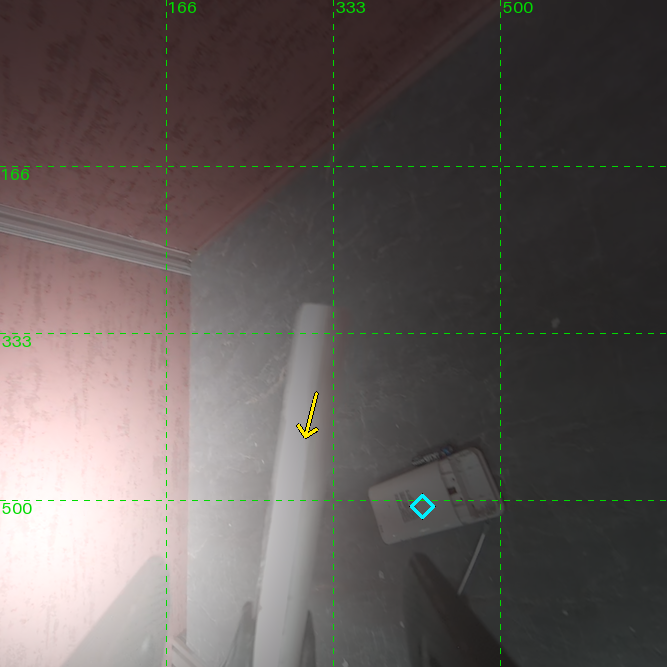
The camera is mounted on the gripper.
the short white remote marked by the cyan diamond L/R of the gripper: right
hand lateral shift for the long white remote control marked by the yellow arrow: right by 1.0cm
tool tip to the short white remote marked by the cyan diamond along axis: 21.2cm
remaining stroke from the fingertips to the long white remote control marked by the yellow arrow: 4.3cm
